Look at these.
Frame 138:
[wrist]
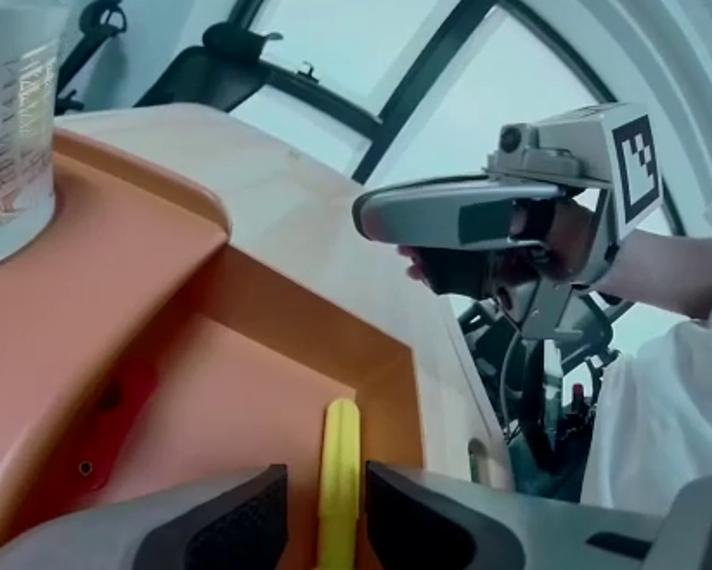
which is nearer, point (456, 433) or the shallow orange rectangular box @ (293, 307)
The shallow orange rectangular box @ (293, 307)
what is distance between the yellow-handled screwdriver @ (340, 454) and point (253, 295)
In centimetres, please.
9.8 cm
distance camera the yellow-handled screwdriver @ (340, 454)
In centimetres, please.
12.0 cm
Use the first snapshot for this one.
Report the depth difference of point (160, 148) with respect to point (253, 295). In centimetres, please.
16.0 cm
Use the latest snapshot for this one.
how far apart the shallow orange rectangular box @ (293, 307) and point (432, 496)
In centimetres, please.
10.8 cm
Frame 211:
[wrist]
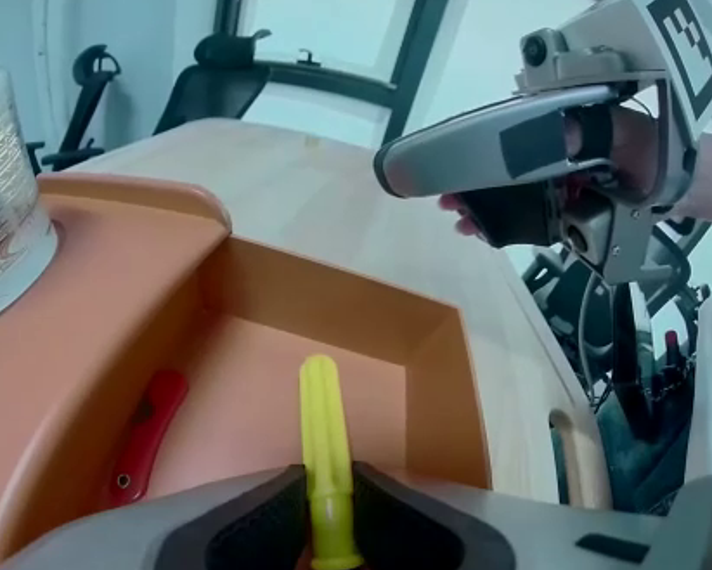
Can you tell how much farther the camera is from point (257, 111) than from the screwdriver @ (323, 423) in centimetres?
108.2 cm
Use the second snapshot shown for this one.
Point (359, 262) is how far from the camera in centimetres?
24.1 cm
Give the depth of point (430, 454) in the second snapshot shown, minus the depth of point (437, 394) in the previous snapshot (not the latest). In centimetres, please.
-13.3 cm
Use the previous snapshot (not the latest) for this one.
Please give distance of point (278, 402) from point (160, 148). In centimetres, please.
38.0 cm
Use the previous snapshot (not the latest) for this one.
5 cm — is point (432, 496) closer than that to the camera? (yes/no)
No
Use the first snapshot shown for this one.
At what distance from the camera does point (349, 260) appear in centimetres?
33.1 cm
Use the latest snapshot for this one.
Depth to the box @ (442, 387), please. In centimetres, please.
11.5 cm
